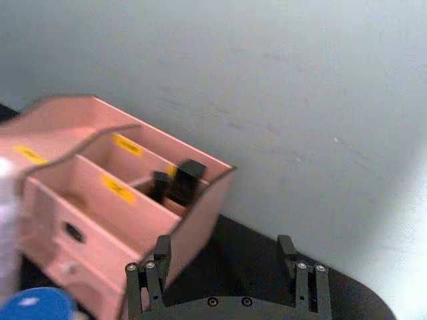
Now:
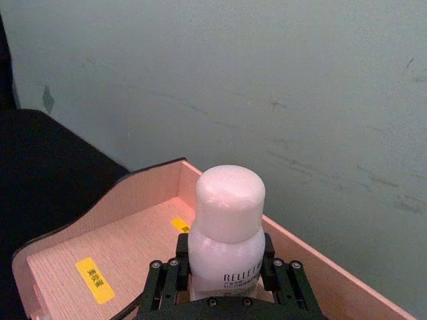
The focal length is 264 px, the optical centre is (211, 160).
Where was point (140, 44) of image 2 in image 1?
[58, 10]
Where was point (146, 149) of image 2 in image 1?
hidden
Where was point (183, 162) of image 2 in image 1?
[93, 97]
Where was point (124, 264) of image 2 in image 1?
[50, 150]
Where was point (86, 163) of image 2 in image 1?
out of view
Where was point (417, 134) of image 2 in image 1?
[235, 81]
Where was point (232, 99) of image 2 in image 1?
[133, 59]
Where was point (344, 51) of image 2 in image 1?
[199, 32]
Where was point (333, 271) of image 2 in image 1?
[186, 148]
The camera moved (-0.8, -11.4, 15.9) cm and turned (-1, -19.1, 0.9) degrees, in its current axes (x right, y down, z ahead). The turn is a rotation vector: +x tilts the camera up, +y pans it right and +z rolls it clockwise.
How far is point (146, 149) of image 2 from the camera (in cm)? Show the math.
In image 1: hidden, so can't triangulate
Estimated depth ≈ 48.6 cm
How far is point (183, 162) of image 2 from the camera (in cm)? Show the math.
In image 1: (93, 97)
Lens distortion: small
Corrected for the turn = (93, 97) rotated by (1, 19.1, -0.9) degrees = (187, 99)
Parallax in y = 99 − 162 = -63 px
Pixels from centre = 99 − 160 = -61 px
Depth = (focal length × move down − pixels from centre × move ahead) ÷ parallax = (264 × (-11.4) − (-61) × 15.9) ÷ (-63) = (-3009.6 − (-969.9)) ÷ (-63) = -2039.7 ÷ (-63) = 32.4 cm
